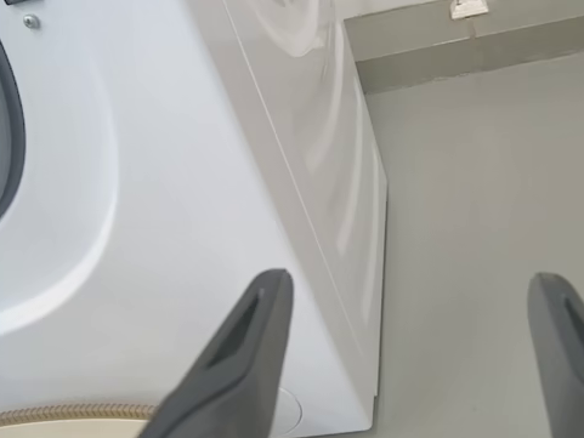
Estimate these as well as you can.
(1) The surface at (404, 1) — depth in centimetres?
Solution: 110.5 centimeters.
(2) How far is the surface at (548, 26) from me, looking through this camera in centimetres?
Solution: 95.0 centimeters.
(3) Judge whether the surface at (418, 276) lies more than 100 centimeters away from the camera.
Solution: Nope.
